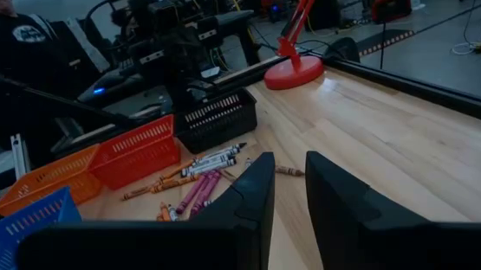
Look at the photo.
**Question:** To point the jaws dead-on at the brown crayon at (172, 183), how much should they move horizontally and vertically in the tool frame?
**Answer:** left 15.3 centimeters / down 19.8 centimeters

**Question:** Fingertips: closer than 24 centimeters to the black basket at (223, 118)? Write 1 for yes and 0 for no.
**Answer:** 0

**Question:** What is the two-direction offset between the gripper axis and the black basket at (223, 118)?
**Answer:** left 8.4 centimeters / down 12.8 centimeters

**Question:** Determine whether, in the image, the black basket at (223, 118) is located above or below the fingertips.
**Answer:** above

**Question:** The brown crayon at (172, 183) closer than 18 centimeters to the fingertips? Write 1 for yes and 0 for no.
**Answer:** 0

